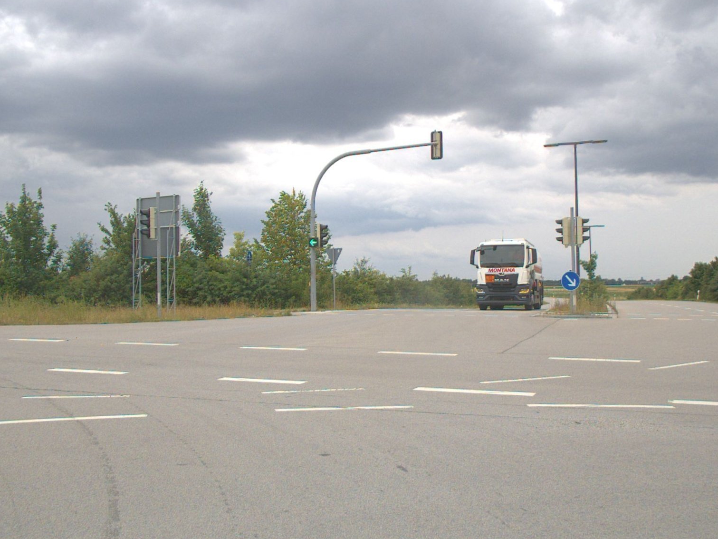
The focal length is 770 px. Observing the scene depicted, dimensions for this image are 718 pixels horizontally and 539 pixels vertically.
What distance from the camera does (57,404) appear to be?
28.7 feet

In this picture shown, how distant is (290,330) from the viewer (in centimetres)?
1892

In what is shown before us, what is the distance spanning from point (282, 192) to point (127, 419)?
3000 cm

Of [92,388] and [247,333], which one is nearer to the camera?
[92,388]

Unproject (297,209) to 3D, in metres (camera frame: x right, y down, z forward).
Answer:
(-2.98, -2.77, 36.95)

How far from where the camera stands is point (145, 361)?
12.8m

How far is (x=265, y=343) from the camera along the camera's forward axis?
15759 millimetres

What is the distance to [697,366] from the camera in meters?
11.6

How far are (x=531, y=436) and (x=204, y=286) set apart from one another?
27.9m

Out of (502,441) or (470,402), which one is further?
(470,402)

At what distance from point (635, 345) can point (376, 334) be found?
224 inches

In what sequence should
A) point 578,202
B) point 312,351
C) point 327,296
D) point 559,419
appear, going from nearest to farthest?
point 559,419, point 312,351, point 578,202, point 327,296

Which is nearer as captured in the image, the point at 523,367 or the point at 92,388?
the point at 92,388

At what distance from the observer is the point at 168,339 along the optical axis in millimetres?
16807

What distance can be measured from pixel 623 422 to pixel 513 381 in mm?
2785

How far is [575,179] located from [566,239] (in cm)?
582

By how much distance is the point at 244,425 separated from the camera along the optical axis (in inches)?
296

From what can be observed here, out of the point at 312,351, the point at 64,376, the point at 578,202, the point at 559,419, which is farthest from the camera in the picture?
the point at 578,202

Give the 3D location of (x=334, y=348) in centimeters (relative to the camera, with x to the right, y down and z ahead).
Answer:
(-47, 143, 1452)

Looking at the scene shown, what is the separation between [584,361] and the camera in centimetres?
1222

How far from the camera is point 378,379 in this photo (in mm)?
10494

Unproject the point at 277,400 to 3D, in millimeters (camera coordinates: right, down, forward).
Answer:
(-947, 1441, 8879)

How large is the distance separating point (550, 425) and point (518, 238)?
29.9m
